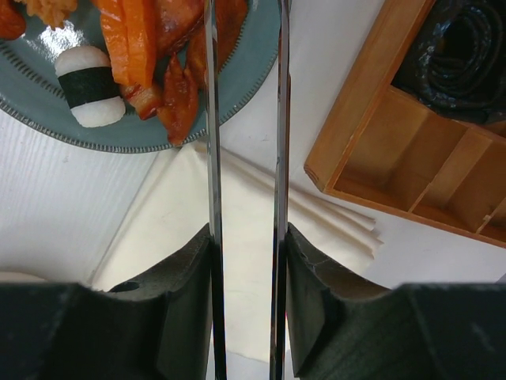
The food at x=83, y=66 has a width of 0.029 m.
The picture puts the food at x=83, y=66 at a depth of 0.181 m.
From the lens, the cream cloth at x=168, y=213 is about 0.261 m away.
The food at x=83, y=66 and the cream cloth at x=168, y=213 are 0.125 m apart.
